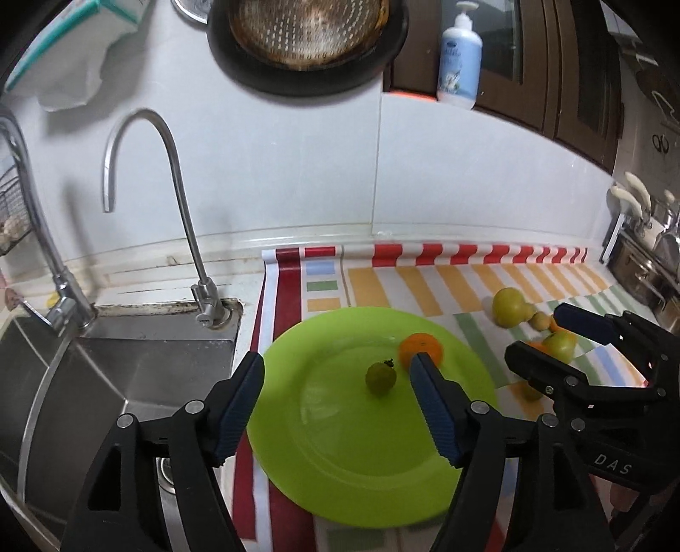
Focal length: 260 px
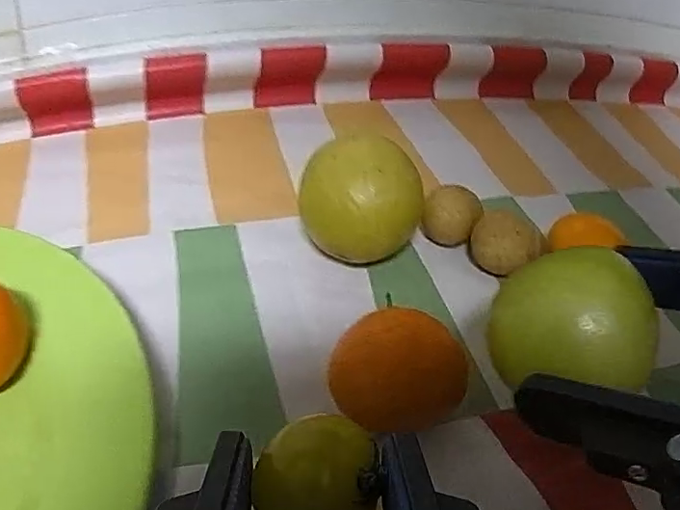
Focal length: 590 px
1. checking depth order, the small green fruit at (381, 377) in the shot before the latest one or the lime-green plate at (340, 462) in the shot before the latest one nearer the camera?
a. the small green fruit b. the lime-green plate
b
